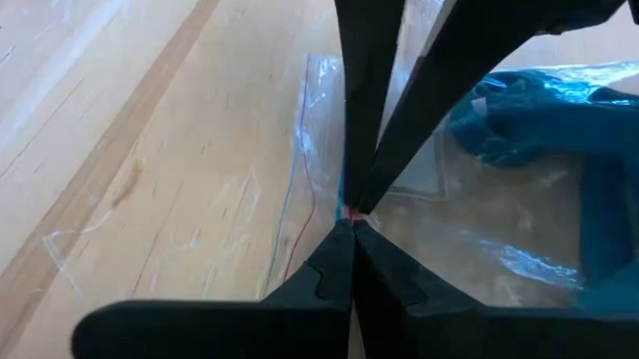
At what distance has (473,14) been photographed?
0.260ft

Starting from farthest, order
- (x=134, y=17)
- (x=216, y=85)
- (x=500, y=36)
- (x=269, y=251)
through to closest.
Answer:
(x=134, y=17), (x=216, y=85), (x=269, y=251), (x=500, y=36)

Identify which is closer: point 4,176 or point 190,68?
point 4,176

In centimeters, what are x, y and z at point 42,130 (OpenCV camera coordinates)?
(-9.1, -1.6, 10.9)

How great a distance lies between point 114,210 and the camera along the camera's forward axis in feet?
0.327

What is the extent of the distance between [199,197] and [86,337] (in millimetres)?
70

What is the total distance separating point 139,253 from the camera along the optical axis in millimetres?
95

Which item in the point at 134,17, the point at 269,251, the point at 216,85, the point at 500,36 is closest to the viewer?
the point at 500,36

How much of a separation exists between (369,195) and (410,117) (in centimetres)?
2.9

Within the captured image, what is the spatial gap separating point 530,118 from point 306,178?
9.7cm

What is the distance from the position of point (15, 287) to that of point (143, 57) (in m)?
0.084

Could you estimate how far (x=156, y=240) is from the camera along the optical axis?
0.098 metres

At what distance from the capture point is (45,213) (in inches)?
3.82

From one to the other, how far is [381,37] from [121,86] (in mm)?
92

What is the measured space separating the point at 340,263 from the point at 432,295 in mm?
21

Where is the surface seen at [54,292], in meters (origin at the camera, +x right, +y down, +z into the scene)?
(-0.070, 0.030, 0.089)

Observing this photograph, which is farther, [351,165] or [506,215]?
[506,215]

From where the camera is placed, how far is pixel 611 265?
0.120 meters

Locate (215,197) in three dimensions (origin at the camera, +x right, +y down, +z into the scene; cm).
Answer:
(-3.3, 0.6, 10.6)

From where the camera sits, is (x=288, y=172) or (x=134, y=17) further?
(x=134, y=17)

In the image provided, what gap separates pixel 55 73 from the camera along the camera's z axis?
120mm

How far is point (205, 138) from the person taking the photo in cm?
11.4

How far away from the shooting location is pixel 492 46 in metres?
0.083
